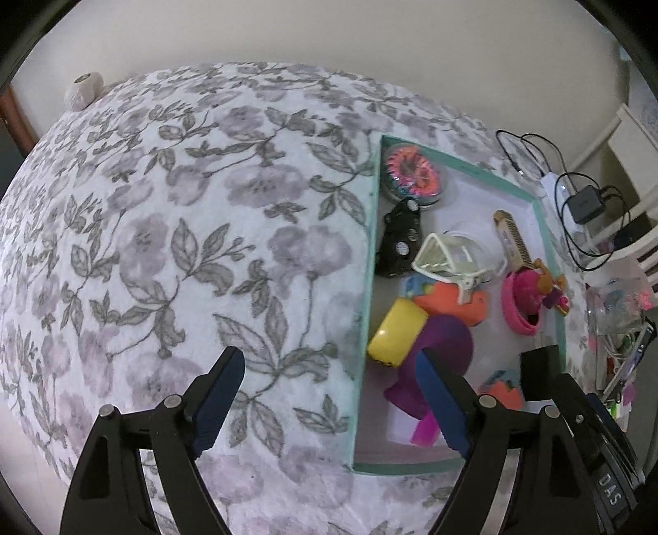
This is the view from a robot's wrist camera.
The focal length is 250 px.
### Find the distance between point [516, 287] and the camera. Use millimeters. Format: JSON
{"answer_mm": 193}

### Figure out the depth difference between point [330, 113] and the closer point [430, 366]
Use millimeters. Format: JSON
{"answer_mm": 183}

### Check which of point [162, 285] and point [397, 318] is farther from the camera. Format: JSON
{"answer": "point [162, 285]"}

### What's the z-distance of point [167, 262] from the camera? Use millimeters. Format: JSON
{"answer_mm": 187}

